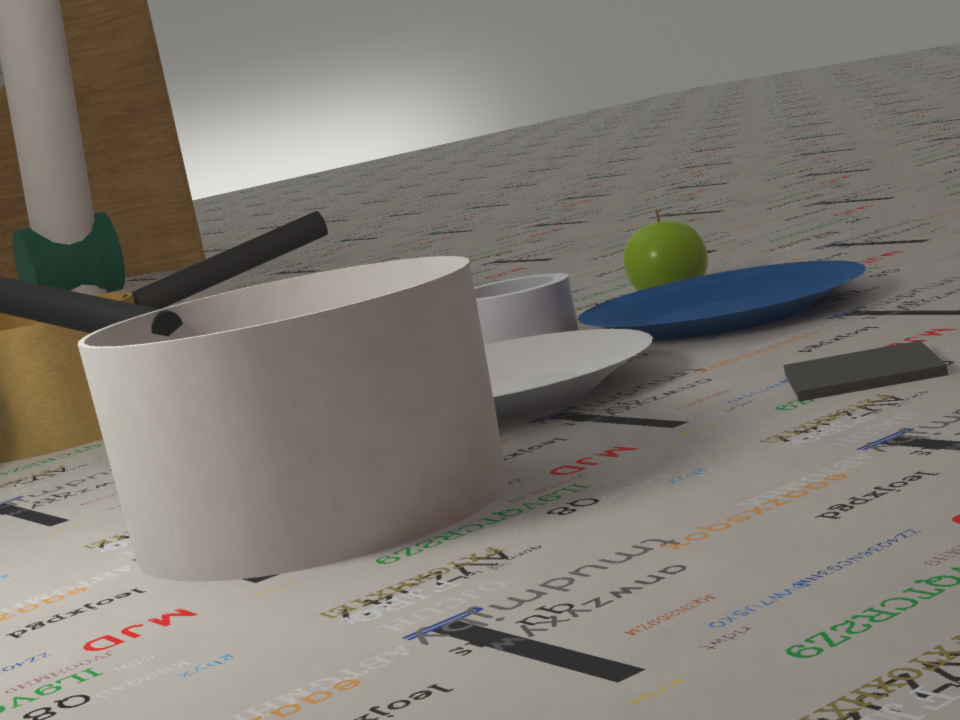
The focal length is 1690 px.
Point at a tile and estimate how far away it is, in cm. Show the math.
Position in the image: (864, 370)
Opposite edges: (790, 383), (938, 357)
Size in the image = √((938 - 790)² + (383 - 357)²) = 150 px
Real size ≈ 8.1 cm
Distance = focal length × real size / size in the image = 1690 × 8.1 / 150 = 91.3 cm
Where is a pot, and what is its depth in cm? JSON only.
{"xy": [289, 414], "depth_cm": 76.3}
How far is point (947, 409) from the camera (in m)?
0.832
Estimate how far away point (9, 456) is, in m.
1.235
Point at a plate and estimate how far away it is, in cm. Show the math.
Position in the image: (723, 299)
Opposite edges: (593, 325), (854, 278)
Size in the image = √((854 - 593)² + (325 - 278)²) = 265 px
Real size ≈ 18.5 cm
Distance = focal length × real size / size in the image = 1690 × 18.5 / 265 = 118.0 cm
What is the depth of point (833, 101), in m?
3.902
